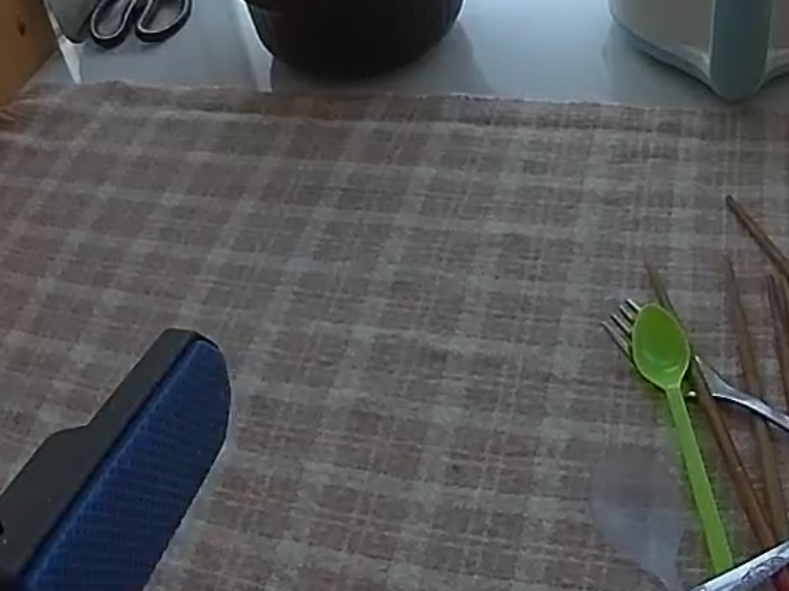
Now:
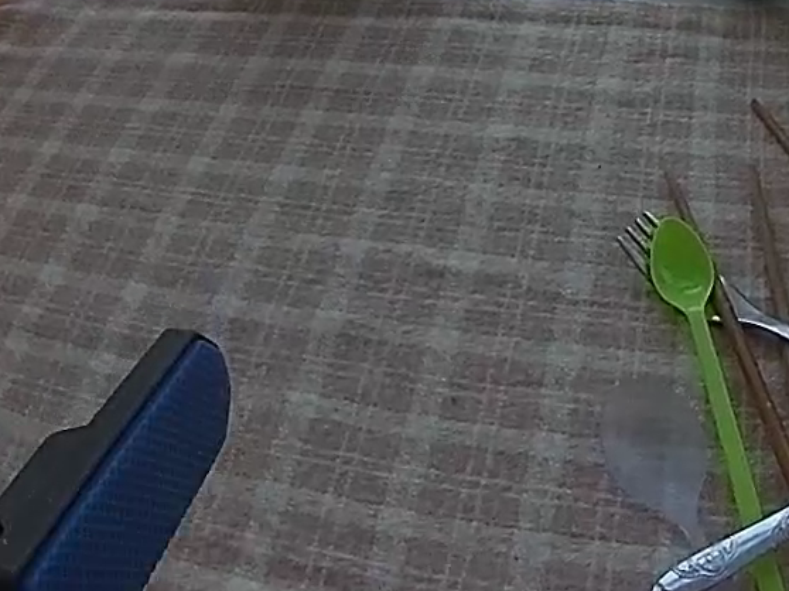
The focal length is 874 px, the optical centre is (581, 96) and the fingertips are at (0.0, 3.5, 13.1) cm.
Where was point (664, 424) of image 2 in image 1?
[647, 488]
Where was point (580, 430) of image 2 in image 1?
[570, 494]
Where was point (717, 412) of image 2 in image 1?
[693, 477]
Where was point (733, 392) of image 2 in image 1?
[707, 459]
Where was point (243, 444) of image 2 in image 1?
[266, 507]
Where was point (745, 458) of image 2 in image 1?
[719, 517]
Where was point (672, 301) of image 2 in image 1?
[652, 379]
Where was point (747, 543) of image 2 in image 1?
[721, 589]
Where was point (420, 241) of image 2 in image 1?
[424, 327]
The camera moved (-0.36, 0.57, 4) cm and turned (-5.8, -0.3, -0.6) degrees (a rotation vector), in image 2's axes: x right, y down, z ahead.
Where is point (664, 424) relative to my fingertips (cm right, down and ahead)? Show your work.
Match in image 1: (647, 488)
Lens distortion: too large to triangulate
Depth by eye ~ 30.1 cm
Right of the camera ~ 3.0 cm
Down from the camera ~ 11.9 cm
Offset = (right, down, depth) - fingertips = (3.0, 11.9, 30.1) - (0.0, 3.5, 13.1) = (3.0, 8.4, 17.0) cm
If I closed now, would that point be between the fingertips? no
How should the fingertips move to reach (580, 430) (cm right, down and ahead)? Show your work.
Match in image 1: (570, 494)
Lens distortion: too large to triangulate
Depth by eye ~ 30.2 cm
Right of the camera ~ 0.0 cm
Down from the camera ~ 12.2 cm
Offset = (right, down, depth) - fingertips = (0.0, 12.2, 30.2) - (0.0, 3.5, 13.1) = (0.0, 8.7, 17.1) cm
If I closed now, would that point be between the fingertips? no
